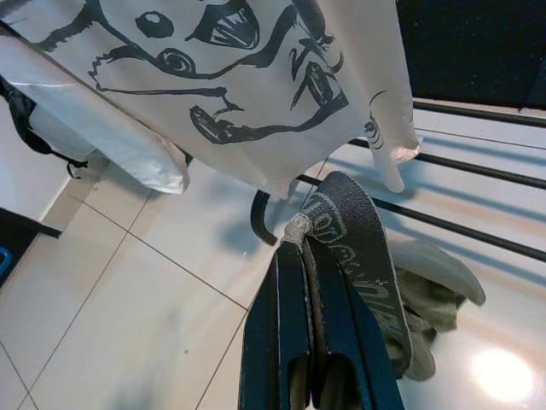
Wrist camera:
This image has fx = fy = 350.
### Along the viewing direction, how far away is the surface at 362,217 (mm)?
110

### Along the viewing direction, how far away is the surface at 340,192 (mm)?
114

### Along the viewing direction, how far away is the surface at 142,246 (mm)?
1093

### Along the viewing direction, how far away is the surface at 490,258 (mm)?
630

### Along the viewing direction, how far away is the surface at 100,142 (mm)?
431

